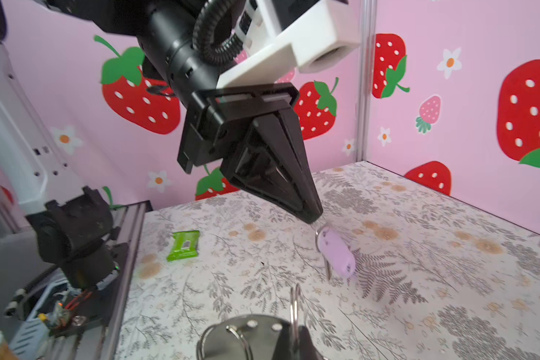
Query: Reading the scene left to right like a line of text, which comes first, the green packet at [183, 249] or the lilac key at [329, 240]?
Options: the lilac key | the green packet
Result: the green packet
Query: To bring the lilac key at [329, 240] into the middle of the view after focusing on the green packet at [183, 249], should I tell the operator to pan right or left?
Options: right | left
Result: right
